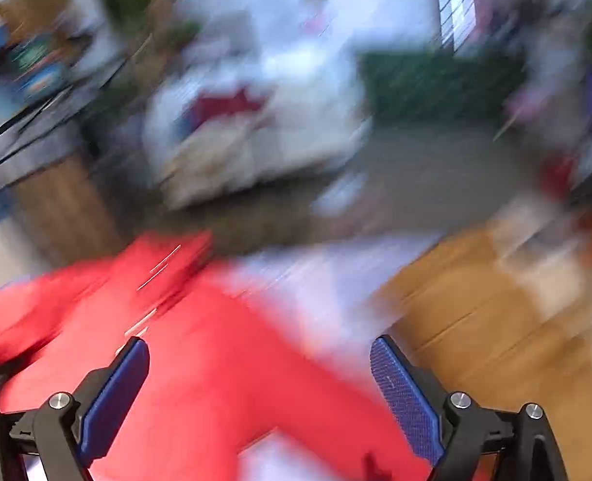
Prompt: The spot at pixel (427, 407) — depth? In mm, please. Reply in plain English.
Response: The depth is 72 mm.

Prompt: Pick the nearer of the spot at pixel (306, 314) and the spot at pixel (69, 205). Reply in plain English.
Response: The spot at pixel (306, 314) sits closer.

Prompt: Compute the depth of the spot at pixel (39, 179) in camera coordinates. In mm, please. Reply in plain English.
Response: About 886 mm from the camera.

